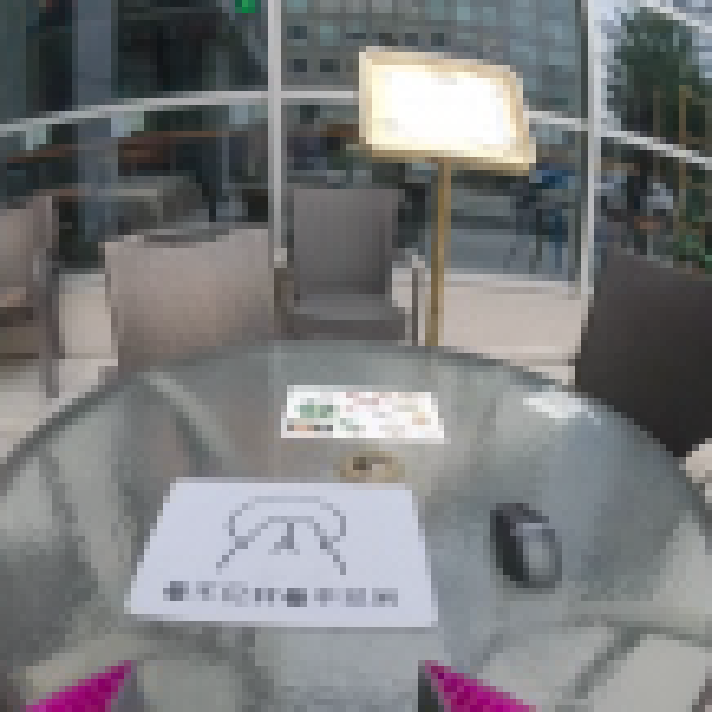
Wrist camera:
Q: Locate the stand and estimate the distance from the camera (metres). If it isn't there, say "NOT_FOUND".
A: column 447, row 120, 1.33 meters
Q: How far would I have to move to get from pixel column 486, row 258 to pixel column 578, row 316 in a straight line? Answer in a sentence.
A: The vector from pixel column 486, row 258 to pixel column 578, row 316 has a length of 0.68 meters.
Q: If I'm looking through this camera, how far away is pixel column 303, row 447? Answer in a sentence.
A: Measured from the camera, pixel column 303, row 447 is 0.71 meters away.
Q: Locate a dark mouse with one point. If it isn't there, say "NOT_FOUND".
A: column 525, row 545
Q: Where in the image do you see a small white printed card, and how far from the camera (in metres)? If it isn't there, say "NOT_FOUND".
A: column 362, row 414, 0.81 meters
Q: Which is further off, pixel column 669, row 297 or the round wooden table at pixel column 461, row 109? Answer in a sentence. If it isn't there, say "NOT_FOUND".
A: NOT_FOUND
